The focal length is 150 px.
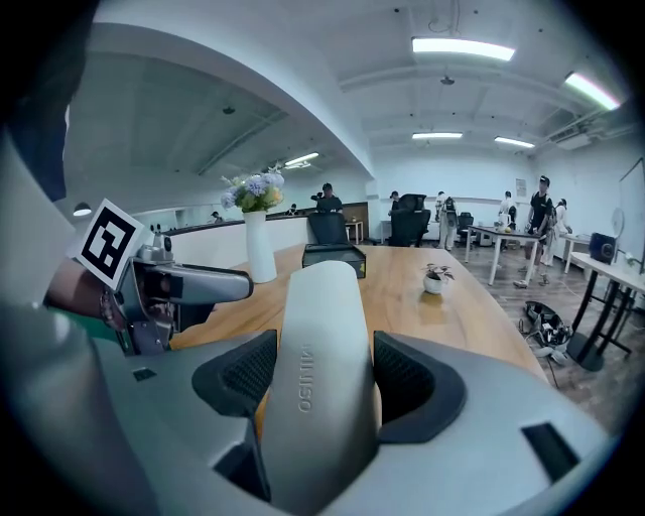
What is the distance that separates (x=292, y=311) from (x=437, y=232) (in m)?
5.336

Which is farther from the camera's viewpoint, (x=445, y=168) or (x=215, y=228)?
(x=445, y=168)

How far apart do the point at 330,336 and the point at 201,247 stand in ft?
2.345

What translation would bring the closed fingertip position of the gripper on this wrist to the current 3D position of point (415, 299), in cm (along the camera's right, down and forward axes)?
(23.6, 5.4, 23.2)

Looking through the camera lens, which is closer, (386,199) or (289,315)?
(289,315)

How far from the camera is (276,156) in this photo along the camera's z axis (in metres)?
4.628

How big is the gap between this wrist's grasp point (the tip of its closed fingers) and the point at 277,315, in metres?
0.248

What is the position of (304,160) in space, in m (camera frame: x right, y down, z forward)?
(-0.652, -3.329, 4.738)

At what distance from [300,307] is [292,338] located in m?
0.021

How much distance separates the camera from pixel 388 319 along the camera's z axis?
285 millimetres

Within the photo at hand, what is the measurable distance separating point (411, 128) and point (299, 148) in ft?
11.129

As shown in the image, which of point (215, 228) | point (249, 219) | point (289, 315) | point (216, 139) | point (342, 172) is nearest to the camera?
point (289, 315)

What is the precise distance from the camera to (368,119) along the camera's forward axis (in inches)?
117.79

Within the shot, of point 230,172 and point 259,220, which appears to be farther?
point 230,172

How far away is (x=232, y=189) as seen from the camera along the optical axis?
0.371 m

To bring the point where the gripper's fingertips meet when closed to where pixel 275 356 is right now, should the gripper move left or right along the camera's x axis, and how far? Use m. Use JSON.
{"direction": "left", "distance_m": 0.023}

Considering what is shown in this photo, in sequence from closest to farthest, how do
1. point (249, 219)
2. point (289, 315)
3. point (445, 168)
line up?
point (289, 315), point (249, 219), point (445, 168)

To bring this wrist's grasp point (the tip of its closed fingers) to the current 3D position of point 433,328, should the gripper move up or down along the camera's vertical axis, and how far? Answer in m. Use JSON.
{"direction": "down", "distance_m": 0.084}

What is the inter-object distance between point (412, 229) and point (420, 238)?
195mm

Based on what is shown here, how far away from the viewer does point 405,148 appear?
12.832ft

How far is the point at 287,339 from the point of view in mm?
88

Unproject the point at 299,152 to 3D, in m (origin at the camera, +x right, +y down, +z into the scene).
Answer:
(-0.797, -3.482, 4.476)

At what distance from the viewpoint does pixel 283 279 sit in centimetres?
51.7

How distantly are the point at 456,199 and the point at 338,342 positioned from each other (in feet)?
18.707

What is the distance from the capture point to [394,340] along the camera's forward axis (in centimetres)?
7.3

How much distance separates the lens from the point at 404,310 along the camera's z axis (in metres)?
0.305

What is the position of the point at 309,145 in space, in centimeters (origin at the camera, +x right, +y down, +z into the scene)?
(-43.4, -350.3, 415.9)
